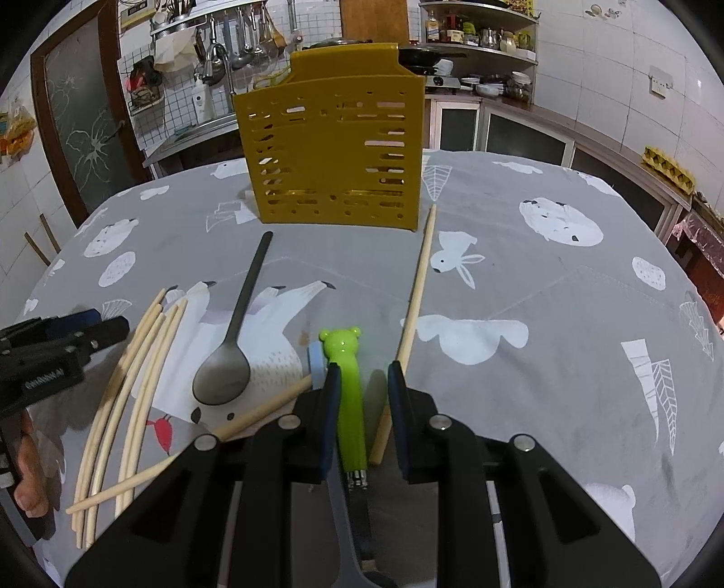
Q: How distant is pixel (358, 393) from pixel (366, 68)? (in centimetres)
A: 26.6 cm
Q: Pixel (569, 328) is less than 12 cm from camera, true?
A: no
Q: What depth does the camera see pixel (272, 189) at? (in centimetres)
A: 23.1 cm
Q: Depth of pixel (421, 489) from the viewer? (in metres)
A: 0.101 m
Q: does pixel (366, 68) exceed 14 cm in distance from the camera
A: yes
